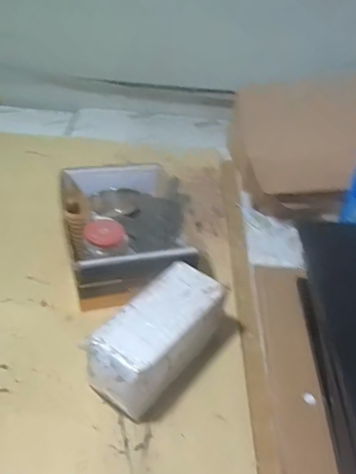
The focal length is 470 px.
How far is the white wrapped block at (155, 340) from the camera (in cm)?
70.4
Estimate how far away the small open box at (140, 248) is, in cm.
89.3
